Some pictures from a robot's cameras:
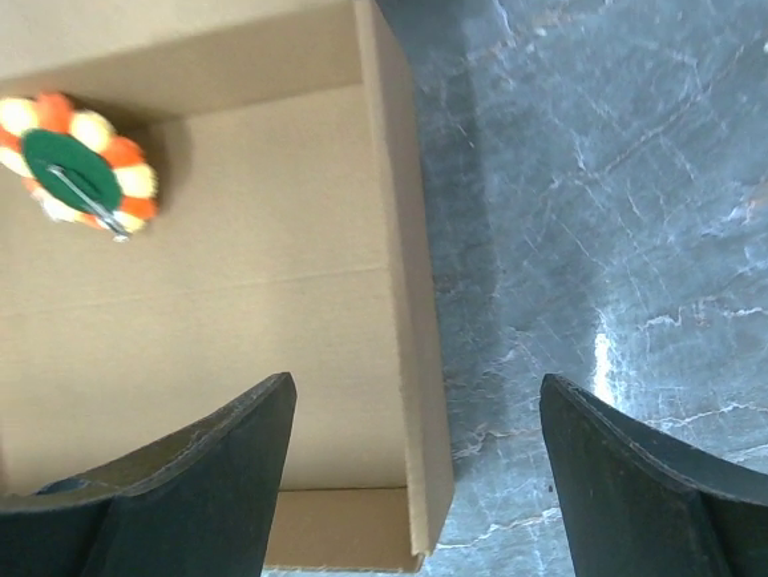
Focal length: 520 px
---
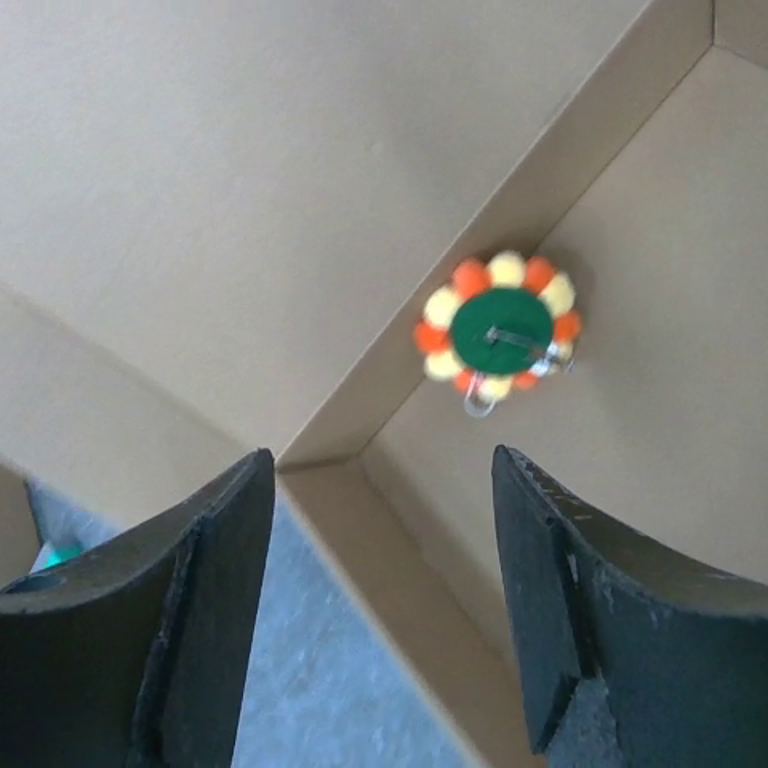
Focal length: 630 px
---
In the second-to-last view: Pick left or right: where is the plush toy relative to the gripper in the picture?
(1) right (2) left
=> 2
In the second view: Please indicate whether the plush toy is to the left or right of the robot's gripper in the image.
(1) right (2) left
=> 1
